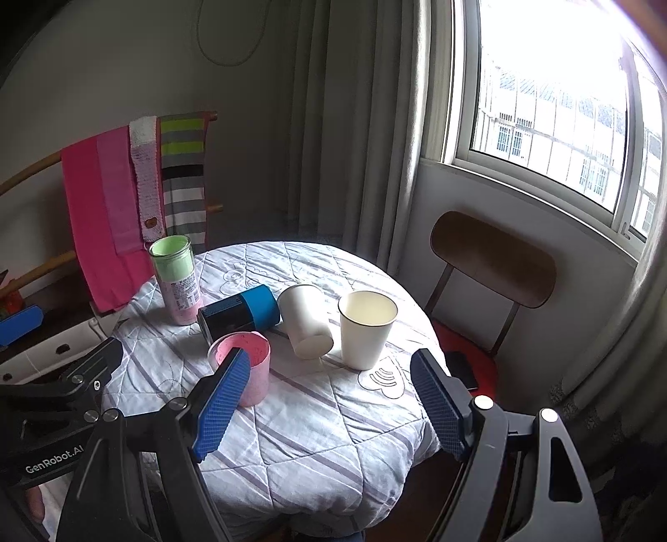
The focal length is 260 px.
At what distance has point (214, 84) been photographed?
0.96 meters

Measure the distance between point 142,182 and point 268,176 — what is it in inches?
32.04

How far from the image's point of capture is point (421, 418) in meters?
0.27

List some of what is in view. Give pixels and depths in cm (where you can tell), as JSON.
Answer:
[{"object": "round table", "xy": [317, 433], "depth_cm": 24.1}, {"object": "wooden chair", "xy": [492, 266], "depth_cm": 65.8}, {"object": "upright white paper cup", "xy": [365, 329], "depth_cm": 27.2}, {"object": "pink cup", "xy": [256, 367]}, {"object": "phone", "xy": [463, 368], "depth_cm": 65.1}]

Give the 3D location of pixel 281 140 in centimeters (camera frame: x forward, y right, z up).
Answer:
(139.0, -29.1, 89.5)

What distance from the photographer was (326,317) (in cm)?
33.3

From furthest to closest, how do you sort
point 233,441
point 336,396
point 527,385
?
point 527,385 > point 336,396 > point 233,441

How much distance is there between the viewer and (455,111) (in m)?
0.69

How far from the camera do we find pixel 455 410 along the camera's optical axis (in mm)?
70

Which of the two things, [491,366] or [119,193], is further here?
[119,193]

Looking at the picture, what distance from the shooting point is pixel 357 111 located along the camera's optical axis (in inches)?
32.03

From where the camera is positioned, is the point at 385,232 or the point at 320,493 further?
the point at 385,232

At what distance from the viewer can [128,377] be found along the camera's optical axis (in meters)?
0.26

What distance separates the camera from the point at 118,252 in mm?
832

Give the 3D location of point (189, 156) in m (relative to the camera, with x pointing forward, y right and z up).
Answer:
(0.892, -0.599, 0.558)

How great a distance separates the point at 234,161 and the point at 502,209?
134.6 cm

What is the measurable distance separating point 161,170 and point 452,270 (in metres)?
1.22

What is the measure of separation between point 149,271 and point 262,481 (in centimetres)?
111.2
